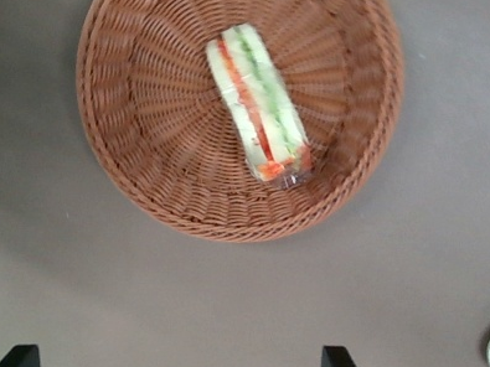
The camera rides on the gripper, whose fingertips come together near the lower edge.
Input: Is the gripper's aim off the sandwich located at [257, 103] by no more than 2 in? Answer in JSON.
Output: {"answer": false}
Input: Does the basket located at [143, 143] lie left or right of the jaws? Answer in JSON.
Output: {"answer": "left"}
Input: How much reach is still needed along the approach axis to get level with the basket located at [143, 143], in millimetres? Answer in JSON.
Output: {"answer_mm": 347}
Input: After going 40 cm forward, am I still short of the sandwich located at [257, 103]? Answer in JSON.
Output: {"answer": false}
